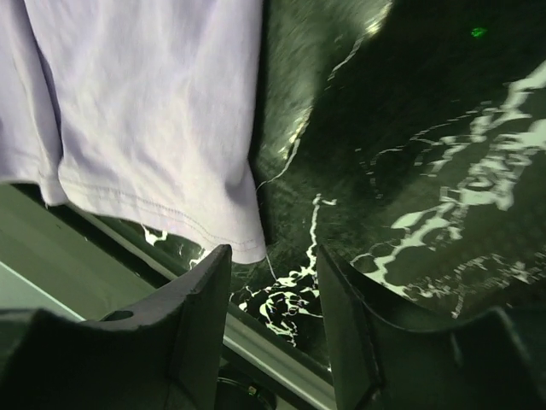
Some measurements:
Comparing point x=93, y=124 and point x=226, y=53, the more distant object is point x=93, y=124.
The range from the camera to point x=290, y=172 is 17.6 centimeters.
Between point x=235, y=62 and point x=408, y=220, the more distant from the lens is point x=408, y=220.
